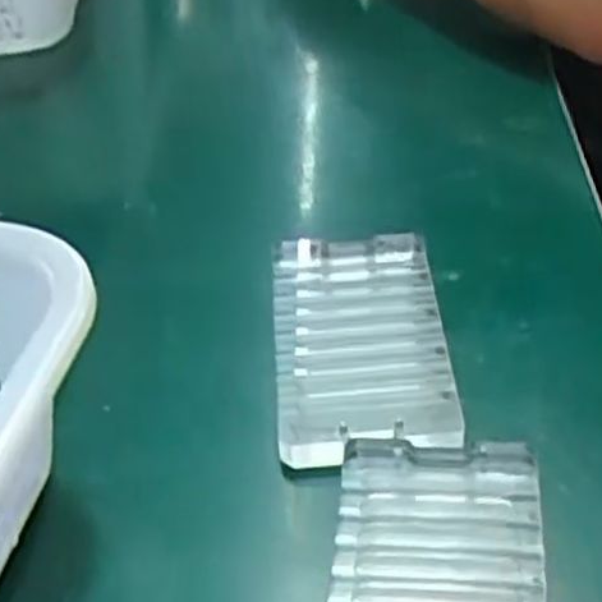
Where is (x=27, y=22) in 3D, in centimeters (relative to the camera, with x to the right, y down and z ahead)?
(-16.6, -16.9, 62.2)

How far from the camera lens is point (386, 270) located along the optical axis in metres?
0.431

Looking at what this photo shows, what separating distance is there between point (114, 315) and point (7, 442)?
12.7cm

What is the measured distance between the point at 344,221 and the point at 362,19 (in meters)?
0.276

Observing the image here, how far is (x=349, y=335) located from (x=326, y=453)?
0.218ft

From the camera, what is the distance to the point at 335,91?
72.0 centimetres

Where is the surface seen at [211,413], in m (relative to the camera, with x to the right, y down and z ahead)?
(-0.035, 0.044, 0.390)

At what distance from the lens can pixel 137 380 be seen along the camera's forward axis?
1.305 feet

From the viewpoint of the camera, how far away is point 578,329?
0.417 meters

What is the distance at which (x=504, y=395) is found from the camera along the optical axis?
377 millimetres

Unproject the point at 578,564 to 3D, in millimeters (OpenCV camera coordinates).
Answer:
(89, 85, 310)

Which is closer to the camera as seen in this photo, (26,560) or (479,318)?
(26,560)

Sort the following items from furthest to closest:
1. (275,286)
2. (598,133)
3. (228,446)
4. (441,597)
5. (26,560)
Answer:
(598,133) > (275,286) > (228,446) > (26,560) > (441,597)

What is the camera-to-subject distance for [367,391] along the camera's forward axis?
0.375 metres

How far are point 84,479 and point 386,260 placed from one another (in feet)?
0.526

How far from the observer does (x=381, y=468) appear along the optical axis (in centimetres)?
34.6

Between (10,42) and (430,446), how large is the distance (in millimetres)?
419

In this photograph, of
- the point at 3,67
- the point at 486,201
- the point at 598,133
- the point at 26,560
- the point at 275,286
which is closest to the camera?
the point at 26,560

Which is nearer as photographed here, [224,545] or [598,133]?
[224,545]

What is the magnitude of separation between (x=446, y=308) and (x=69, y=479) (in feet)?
0.542

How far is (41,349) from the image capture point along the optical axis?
307 mm

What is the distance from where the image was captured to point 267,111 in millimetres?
759
